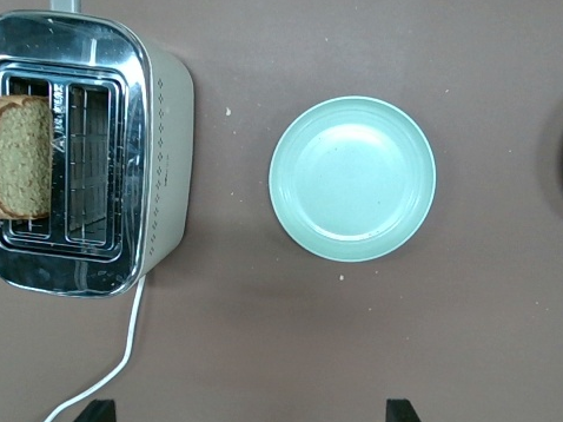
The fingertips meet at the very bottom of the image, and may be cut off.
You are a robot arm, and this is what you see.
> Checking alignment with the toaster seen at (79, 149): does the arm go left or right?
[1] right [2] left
2
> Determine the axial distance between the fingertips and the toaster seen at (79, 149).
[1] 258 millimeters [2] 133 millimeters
1
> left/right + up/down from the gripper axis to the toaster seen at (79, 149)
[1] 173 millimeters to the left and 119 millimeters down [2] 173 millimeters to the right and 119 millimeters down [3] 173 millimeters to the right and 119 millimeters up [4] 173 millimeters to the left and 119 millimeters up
4
